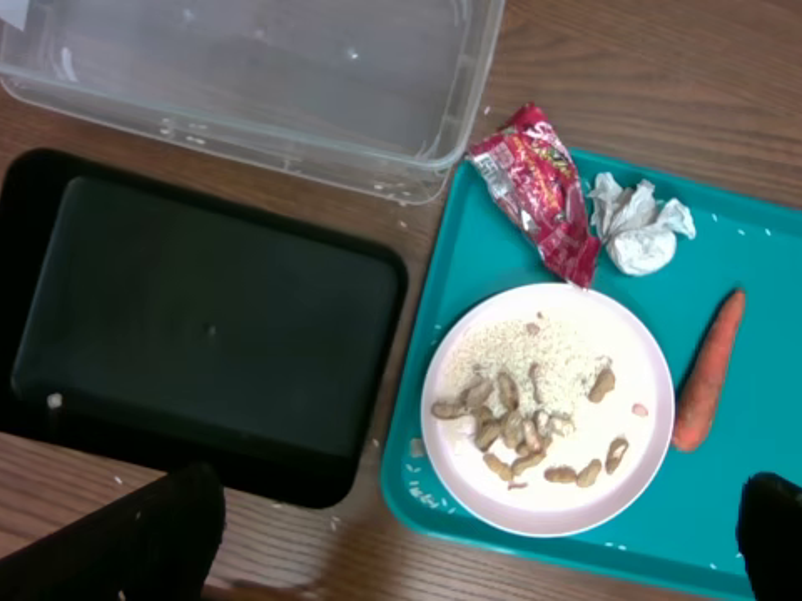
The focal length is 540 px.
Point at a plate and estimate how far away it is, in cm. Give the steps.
Position in the image: (527, 511)
Edges: (421, 410), (674, 410)
Apparent span = 674 - 421 = 253 px
Actual span ~ 18.6 cm
Depth = focal length * actual span / apparent span = 540 * 18.6 / 253 = 39.7 cm
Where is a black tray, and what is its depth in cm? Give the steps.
Position in the image: (174, 308)
Edges: (140, 462), (216, 199)
Apparent span = sqrt((216 - 140)**2 + (462 - 199)**2) = 274 px
Actual span ~ 19.8 cm
Depth = focal length * actual span / apparent span = 540 * 19.8 / 274 = 39.0 cm
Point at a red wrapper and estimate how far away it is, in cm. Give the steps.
Position in the image: (523, 164)
Edges: (501, 128), (593, 274)
Apparent span = sqrt((593 - 501)**2 + (274 - 128)**2) = 173 px
Actual span ~ 12.1 cm
Depth = focal length * actual span / apparent span = 540 * 12.1 / 173 = 37.8 cm
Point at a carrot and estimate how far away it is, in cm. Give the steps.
Position in the image: (699, 403)
Edges: (684, 449), (731, 294)
Apparent span = sqrt((731 - 684)**2 + (449 - 294)**2) = 162 px
Actual span ~ 12.3 cm
Depth = focal length * actual span / apparent span = 540 * 12.3 / 162 = 41.0 cm
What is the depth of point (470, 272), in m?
0.41
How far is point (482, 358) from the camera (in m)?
0.40
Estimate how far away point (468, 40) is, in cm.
40.5
